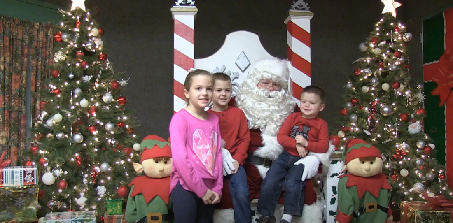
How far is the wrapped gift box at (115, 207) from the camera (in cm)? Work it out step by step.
Edge pixels: (106, 206), (122, 206)
Real size: about 14.9 cm
Size in pixels = 122 - 106 = 16 px
Focal length: about 390 px
Depth = focal length * real size / size in pixels = 390 * 14.9 / 16 = 363.2 cm
